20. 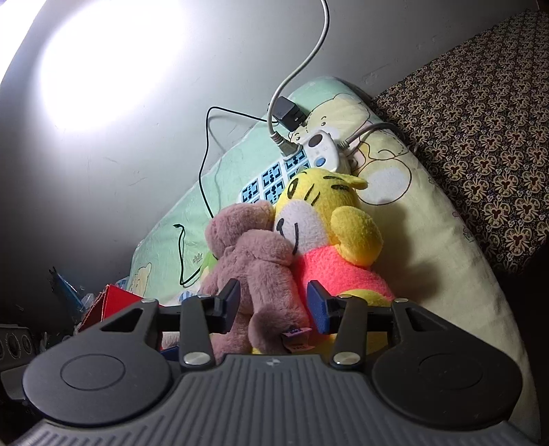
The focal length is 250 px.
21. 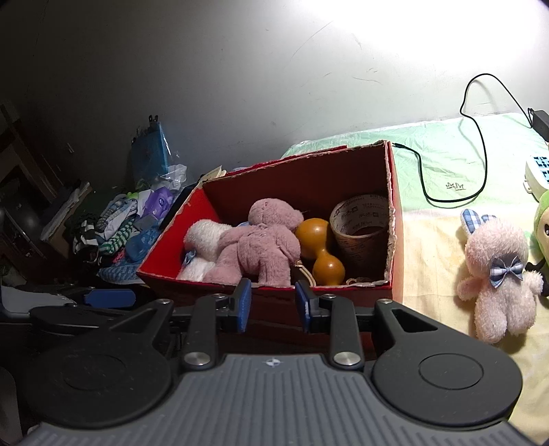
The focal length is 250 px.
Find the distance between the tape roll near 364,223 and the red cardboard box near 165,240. Approximately 27.8 centimeters.
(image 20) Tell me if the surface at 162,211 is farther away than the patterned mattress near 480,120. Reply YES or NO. YES.
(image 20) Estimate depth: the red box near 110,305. Approximately 33.6 centimeters.
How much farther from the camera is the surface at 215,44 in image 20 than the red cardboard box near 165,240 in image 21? 8.0 centimeters.
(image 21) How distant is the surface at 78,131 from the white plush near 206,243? Approximately 139.8 centimeters.
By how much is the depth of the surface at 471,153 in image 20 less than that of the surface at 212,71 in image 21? 31.0 centimeters.
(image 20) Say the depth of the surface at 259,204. Approximately 23.6 centimeters.
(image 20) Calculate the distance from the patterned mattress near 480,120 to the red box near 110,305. Approximately 69.6 centimeters.
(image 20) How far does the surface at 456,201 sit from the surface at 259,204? Approximately 28.1 centimeters.
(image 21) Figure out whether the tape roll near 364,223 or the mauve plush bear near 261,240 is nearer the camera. The mauve plush bear.
